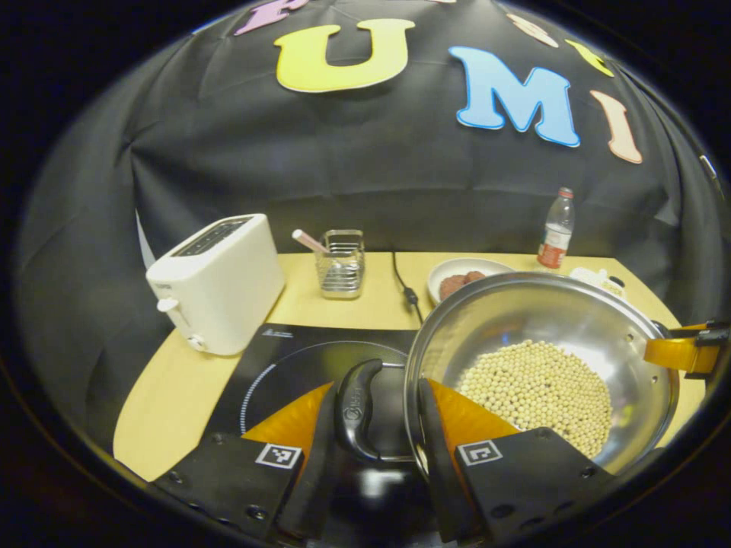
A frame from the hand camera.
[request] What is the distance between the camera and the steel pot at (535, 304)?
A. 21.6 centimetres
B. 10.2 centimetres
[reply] A
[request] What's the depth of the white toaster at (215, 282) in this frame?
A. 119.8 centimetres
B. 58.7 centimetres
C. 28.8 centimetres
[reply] C
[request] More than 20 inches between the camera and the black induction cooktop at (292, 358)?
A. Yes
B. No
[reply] B
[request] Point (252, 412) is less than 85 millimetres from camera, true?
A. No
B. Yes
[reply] A
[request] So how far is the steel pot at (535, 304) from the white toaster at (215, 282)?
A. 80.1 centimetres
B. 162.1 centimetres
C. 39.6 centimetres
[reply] C
